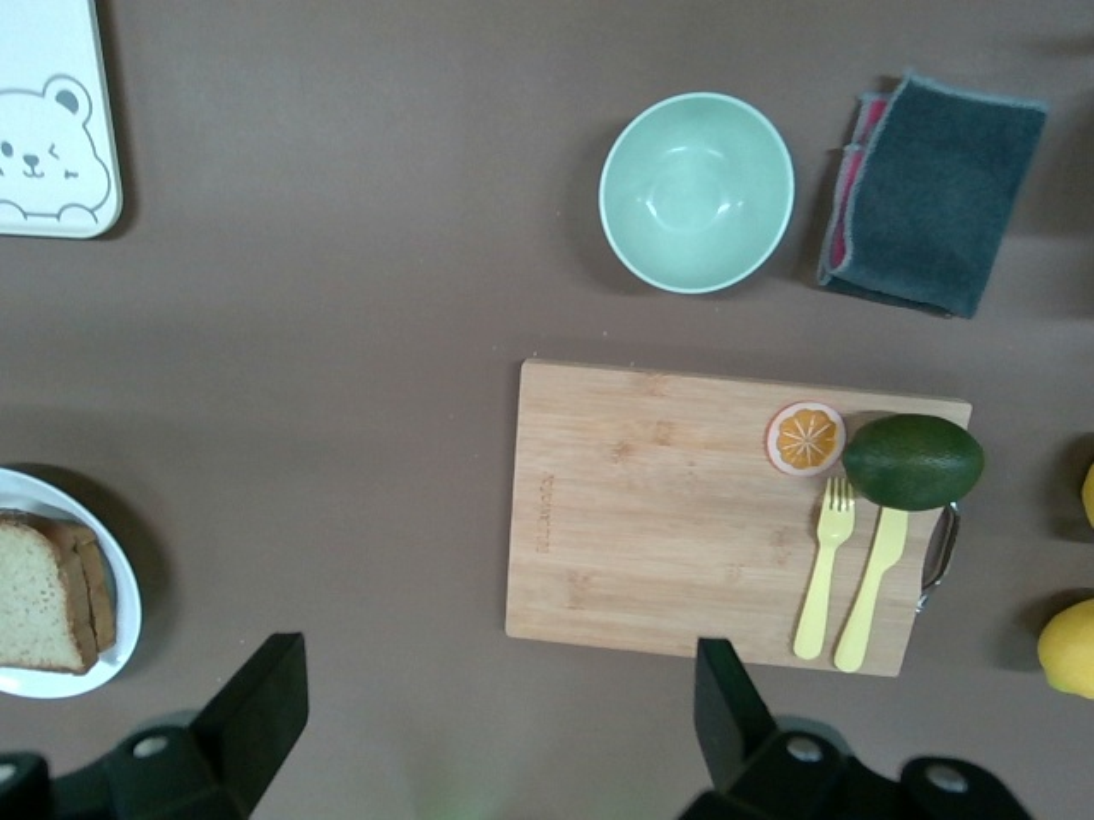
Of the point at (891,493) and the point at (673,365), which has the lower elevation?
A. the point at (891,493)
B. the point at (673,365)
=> B. the point at (673,365)
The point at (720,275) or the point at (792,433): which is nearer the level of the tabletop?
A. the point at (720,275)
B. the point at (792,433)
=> B. the point at (792,433)
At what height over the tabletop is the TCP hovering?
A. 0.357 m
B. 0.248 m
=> A. 0.357 m
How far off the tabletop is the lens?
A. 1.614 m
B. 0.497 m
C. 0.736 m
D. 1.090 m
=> B. 0.497 m
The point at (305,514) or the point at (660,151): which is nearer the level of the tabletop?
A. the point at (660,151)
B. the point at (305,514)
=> B. the point at (305,514)
